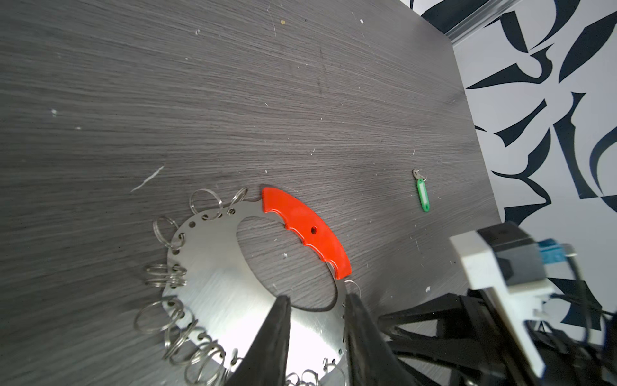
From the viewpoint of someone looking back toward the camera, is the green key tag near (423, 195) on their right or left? left
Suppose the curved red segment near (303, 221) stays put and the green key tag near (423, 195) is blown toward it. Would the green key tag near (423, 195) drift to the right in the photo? no
